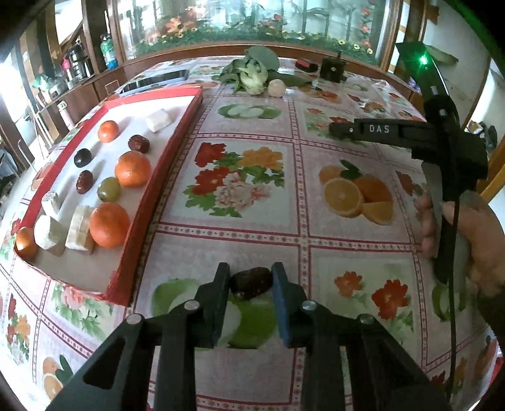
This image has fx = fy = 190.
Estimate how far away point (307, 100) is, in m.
0.273
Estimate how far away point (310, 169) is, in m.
0.184
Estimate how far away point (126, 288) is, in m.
0.104
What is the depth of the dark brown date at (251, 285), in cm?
11.8
